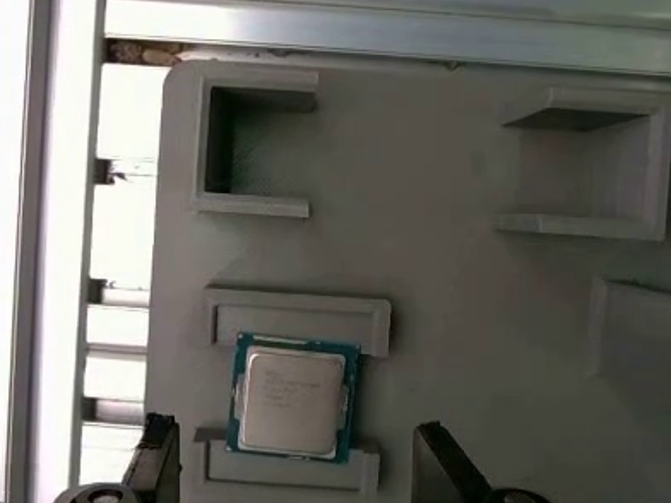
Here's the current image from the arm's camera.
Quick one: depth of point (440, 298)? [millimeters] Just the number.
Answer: 221
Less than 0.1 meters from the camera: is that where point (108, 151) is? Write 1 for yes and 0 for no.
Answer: 0
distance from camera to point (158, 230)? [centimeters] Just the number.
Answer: 21.5
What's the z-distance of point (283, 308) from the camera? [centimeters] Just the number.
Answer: 20.8
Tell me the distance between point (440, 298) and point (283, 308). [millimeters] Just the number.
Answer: 51
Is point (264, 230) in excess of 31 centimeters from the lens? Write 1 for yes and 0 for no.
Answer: 0
